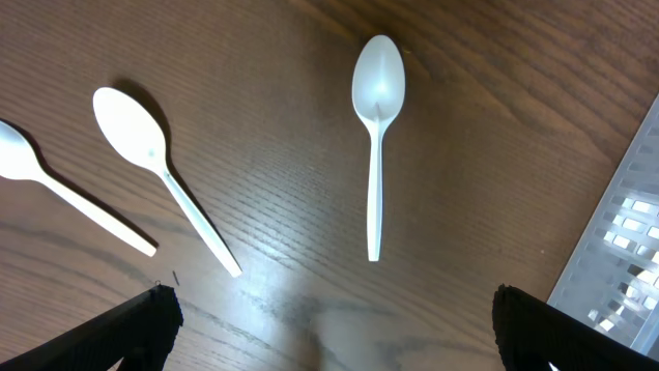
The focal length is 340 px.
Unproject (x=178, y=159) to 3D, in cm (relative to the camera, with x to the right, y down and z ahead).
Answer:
(-11.6, -2.0, 25.8)

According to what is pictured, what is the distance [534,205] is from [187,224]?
278 millimetres

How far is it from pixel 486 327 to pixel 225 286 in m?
0.225

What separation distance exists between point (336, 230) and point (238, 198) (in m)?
0.081

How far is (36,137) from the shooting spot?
0.255 m

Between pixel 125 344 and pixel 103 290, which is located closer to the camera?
pixel 125 344

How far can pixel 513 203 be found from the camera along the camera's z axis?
0.266 metres

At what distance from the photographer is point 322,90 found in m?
0.249

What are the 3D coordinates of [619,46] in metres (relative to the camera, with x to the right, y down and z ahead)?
(0.213, -0.103, 0.244)

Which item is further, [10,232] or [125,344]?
[10,232]

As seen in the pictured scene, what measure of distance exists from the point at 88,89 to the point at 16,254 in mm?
150

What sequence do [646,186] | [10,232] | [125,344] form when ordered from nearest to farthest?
1. [125,344]
2. [646,186]
3. [10,232]

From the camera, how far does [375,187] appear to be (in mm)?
261

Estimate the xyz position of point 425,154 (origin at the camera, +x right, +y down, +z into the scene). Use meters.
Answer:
(0.074, -0.024, 0.259)

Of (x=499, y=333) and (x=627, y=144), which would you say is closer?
(x=499, y=333)

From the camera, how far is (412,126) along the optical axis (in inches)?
10.02

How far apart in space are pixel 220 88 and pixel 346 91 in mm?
94

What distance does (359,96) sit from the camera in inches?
9.57

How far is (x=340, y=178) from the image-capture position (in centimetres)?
26.1

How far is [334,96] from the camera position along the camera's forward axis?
25.0 centimetres

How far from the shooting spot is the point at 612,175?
262 mm

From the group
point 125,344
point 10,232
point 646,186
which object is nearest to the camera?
point 125,344
